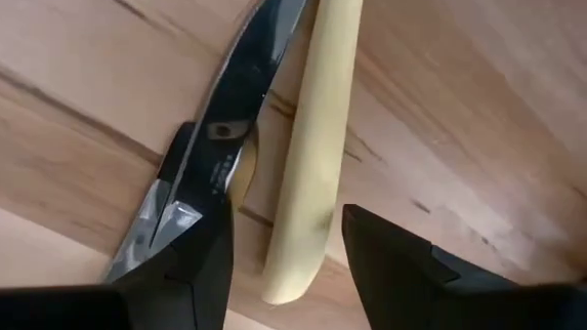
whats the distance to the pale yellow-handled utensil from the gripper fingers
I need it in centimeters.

2.3 cm

